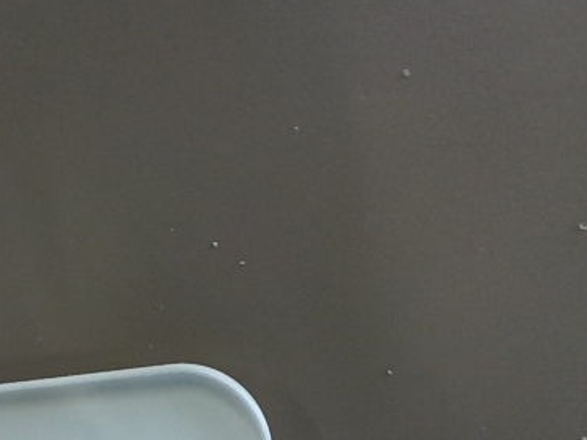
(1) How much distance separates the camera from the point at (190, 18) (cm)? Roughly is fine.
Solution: 29cm
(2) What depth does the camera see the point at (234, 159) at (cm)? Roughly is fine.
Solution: 29cm
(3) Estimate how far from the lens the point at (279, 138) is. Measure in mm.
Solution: 283mm
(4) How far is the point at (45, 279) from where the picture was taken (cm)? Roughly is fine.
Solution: 29cm
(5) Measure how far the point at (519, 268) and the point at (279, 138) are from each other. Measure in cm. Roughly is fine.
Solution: 10cm
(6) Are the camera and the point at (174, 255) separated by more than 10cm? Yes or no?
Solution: yes
